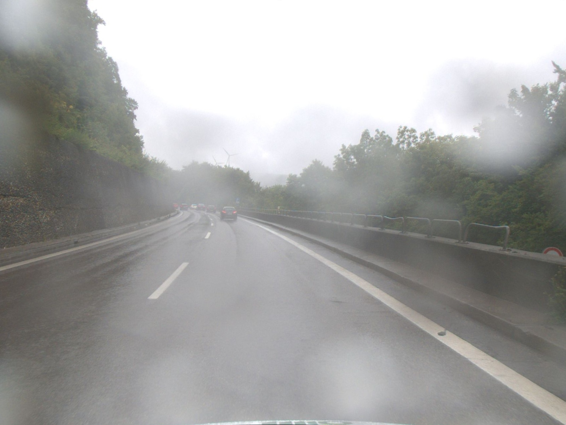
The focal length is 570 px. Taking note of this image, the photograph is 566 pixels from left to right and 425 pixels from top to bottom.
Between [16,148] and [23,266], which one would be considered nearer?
[23,266]

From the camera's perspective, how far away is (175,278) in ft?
39.2

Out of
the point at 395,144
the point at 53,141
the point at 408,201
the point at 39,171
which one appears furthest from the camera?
the point at 395,144

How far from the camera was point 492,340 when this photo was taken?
6.88 metres

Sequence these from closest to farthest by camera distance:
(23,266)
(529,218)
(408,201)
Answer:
(23,266)
(529,218)
(408,201)

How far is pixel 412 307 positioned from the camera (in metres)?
9.06

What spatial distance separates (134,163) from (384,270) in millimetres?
40000

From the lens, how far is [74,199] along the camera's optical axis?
25.5 metres

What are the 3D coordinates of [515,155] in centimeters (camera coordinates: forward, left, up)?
(3226, -1312, 307)

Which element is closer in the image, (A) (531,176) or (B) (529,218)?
(B) (529,218)

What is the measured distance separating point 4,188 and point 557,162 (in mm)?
25363

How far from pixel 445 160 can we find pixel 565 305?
1537 inches

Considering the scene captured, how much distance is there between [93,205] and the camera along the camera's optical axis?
28.5 meters

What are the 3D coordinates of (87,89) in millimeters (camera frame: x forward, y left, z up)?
(77321, 26529, 15913)

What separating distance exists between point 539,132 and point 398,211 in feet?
54.3

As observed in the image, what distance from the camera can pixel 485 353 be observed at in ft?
20.3

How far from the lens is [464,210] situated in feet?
118

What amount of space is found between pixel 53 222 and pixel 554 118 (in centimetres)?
2681

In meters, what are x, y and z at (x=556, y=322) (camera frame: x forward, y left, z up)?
(7.03, -3.34, -1.28)

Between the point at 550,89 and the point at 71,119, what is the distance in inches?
1442

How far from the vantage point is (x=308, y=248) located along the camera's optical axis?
71.2ft

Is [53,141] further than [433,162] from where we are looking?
No

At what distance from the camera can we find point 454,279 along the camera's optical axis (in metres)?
11.1
